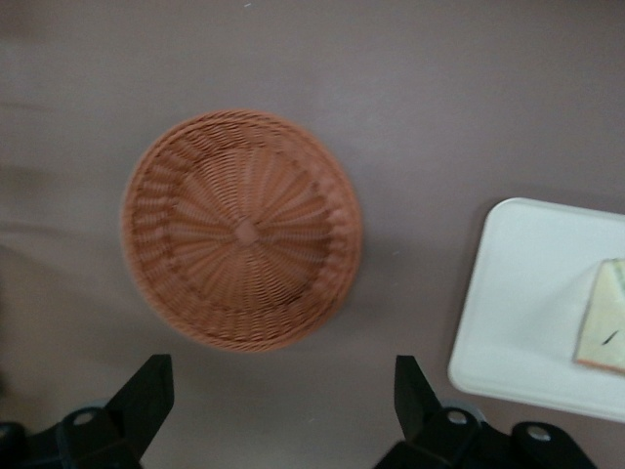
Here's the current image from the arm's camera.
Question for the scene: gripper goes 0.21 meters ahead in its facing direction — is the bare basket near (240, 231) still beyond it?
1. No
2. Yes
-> 2
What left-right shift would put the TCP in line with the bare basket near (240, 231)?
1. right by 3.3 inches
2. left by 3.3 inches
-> 2
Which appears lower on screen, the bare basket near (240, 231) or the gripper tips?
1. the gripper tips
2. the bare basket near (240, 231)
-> 1
